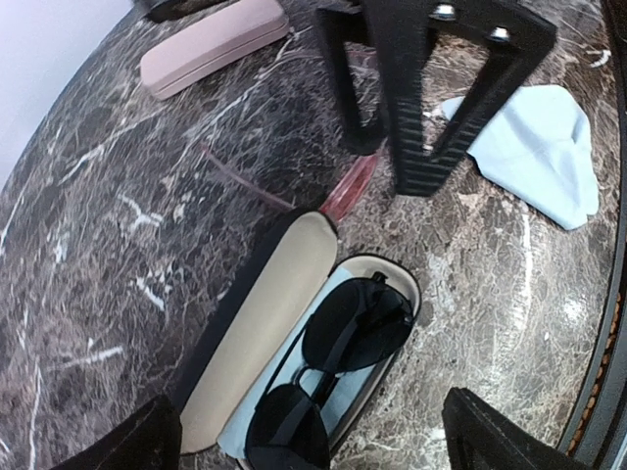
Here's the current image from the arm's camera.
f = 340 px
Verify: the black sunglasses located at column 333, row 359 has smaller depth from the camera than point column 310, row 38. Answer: yes
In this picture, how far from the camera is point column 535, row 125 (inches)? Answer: approximately 8.3 inches
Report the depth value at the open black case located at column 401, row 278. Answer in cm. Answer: approximately 19.1 centimeters
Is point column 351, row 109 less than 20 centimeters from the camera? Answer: yes
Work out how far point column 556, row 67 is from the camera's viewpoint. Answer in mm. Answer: approximately 230 millimeters
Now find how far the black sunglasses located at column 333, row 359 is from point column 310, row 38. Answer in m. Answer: approximately 0.295 meters
